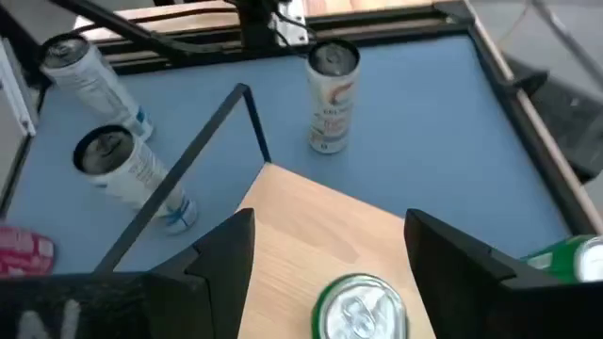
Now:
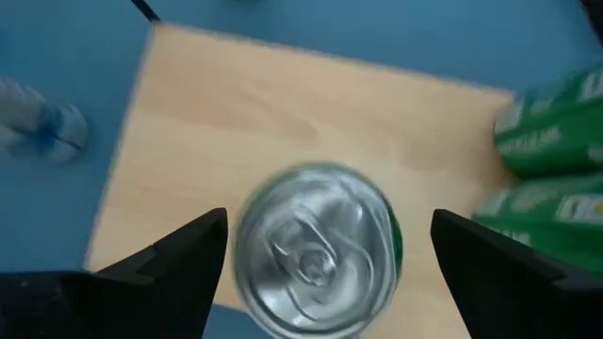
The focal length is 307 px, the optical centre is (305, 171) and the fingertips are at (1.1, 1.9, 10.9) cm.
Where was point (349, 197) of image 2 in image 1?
[387, 295]
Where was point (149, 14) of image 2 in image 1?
[266, 157]
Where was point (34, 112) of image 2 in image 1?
[179, 200]
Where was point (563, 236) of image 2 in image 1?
out of view
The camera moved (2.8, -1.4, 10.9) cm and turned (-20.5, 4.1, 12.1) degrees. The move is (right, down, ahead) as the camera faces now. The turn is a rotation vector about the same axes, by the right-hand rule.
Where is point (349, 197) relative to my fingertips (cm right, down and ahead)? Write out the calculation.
In image 1: (387, 295)
Lens distortion: small
With the camera's turn undone = (387, 295) rotated by (20.5, -4.1, -12.1) degrees = (370, 163)
Parallax in y = 163 - 197 = -34 px
Pixels from centre = 163 - 171 = -8 px
Depth = (focal length × move down - pixels from centre × move ahead) / parallax = (307 × (-1.4) - (-8) × 10.9) / (-34) = (-429.8 - (-87.2)) / (-34) = -342.6 / (-34) = 10.1 cm
Right of the camera = (x - centre x) × depth / focal length = (349 - 305) × 10.1 / 307 = 1.4 cm
Down from the camera = (y - centre y) × depth / focal length = (197 - 171) × 10.1 / 307 = 0.9 cm
From the fingertips = (right, down, depth) - fingertips = (1.4, 0.9, 10.1) - (1.1, 1.9, 10.9) = (0.3, -1.0, -0.8) cm
Between the fingers? maybe
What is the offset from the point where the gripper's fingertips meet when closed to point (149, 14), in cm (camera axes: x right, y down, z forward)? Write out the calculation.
In image 1: (266, 157)
Lens distortion: small
With the camera's turn undone = (266, 157) rotated by (20.5, -4.1, -12.1) degrees = (225, 52)
Parallax in x = 225 - 149 = 76 px
Pixels from centre = 225 - 305 = -80 px
Depth = (focal length × move right - pixels from centre × move ahead) / parallax = (307 × 2.8 - (-80) × 10.9) / 76 = (859.6 - (-872)) / 76 = 1731.6 / 76 = 22.8 cm
Right of the camera ≈ -11.7 cm
Down from the camera ≈ -11.8 cm
From the fingertips = (right, down, depth) - fingertips = (-11.7, -11.8, 22.8) - (1.1, 1.9, 10.9) = (-12.8, -13.7, 11.9) cm
Between the fingers? no
